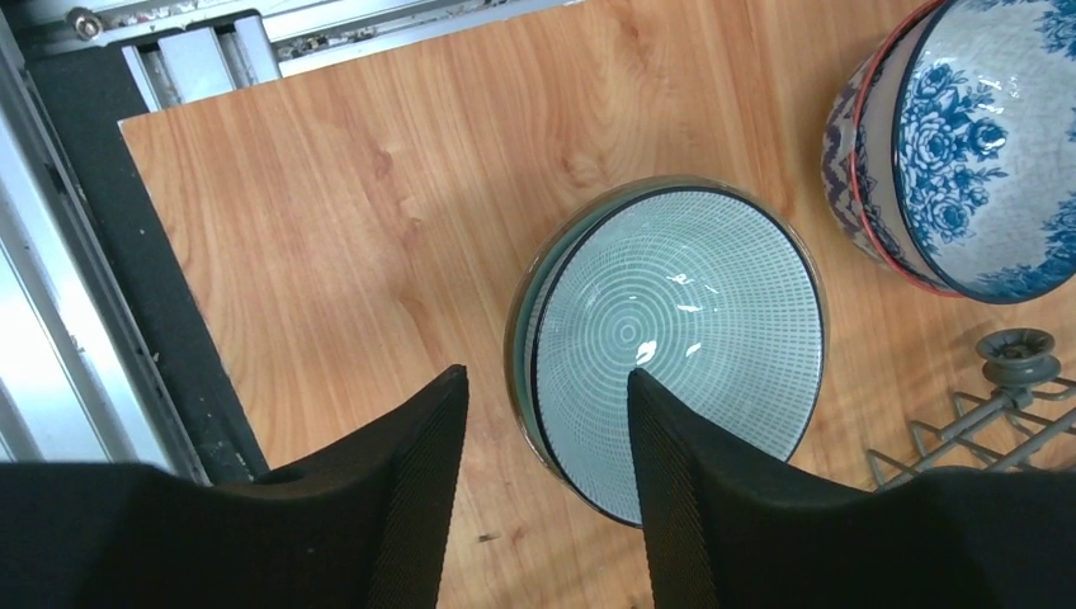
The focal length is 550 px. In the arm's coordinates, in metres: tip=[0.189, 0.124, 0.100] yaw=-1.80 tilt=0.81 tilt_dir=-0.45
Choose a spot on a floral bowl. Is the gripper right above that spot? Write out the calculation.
Floral bowl: at (984, 117)
Going straight down, the gripper lands at: (529, 362)
Offset right in the image ≈ 0.206 m
Offset up in the image ≈ 0.096 m
Image right, in the arm's axes = (cos(yaw), sin(yaw)) = (cos(-1.80), sin(-1.80)) = (-0.227, -0.974)
Image up, in the arm's axes = (-sin(yaw), cos(yaw)) = (0.974, -0.227)
Move = offset right × image right + offset up × image up = 0.206 × (-0.227, -0.974) + 0.096 × (0.974, -0.227) = (0.047, -0.222) m
Target = tip + move = (0.189, 0.124) + (0.047, -0.222) = (0.236, -0.098) m
Length of the move = √(0.047² + (-0.222)²) = 0.227 m
Lined up (within 0.02 m)? 0.227 ≥ 0.02, so no
